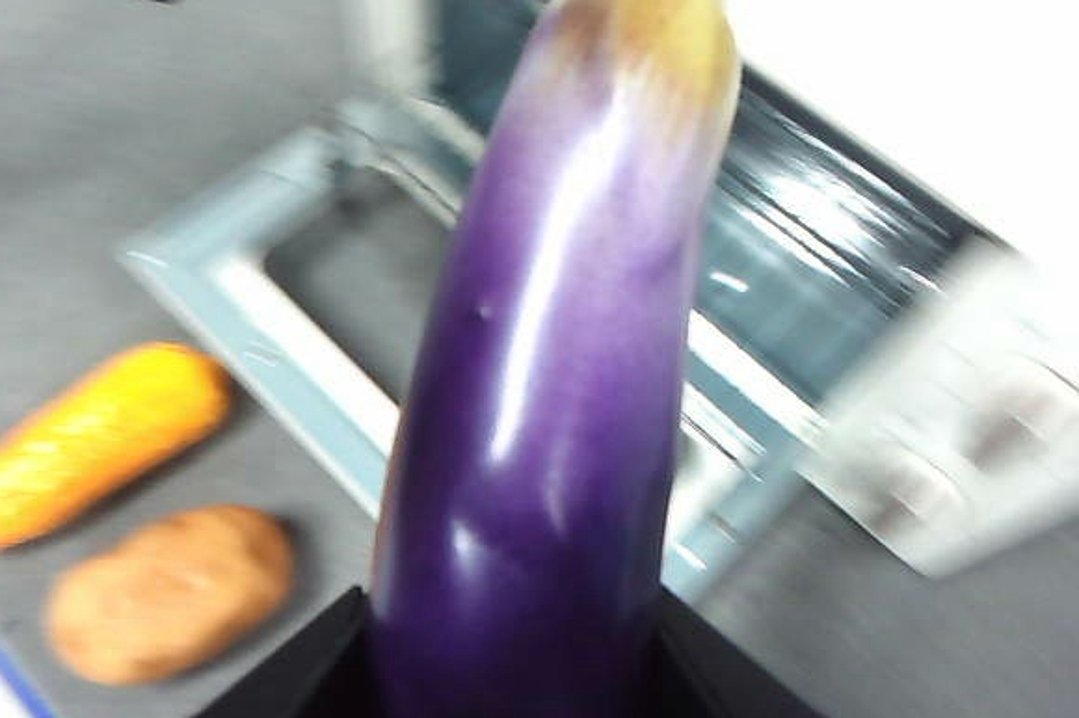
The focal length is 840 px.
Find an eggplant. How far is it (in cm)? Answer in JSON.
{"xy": [566, 337], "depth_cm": 9.3}
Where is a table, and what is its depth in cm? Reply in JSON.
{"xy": [56, 132], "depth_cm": 48.0}
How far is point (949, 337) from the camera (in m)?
0.269
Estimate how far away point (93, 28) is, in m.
0.515
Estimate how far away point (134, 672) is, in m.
0.320
